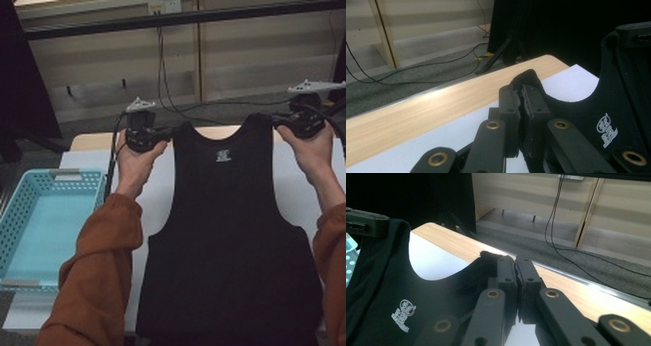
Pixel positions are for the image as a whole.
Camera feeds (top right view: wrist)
depth of the vest seen at column 607, row 119	16.9 cm
the spot at column 546, row 45 depth (from camera)	134.0 cm
the spot at column 364, row 72 farther than the spot at column 373, row 16 by	19.2 cm
the spot at column 351, row 135 camera depth	26.5 cm
more distant of the spot at column 564, row 3 / the spot at column 514, row 95	the spot at column 564, row 3
the spot at column 357, row 15 camera distance	98.8 cm
